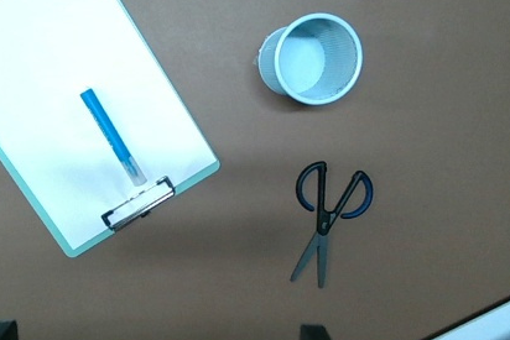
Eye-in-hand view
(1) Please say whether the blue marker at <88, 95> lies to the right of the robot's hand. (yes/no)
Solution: No.
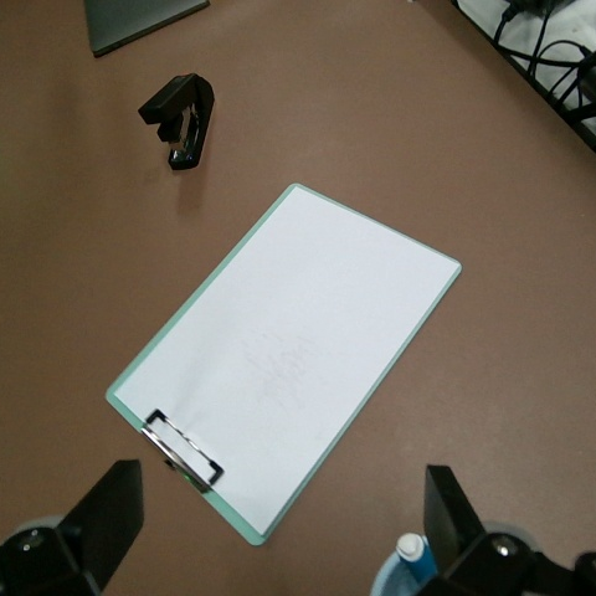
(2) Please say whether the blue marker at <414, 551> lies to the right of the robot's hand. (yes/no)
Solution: Yes.
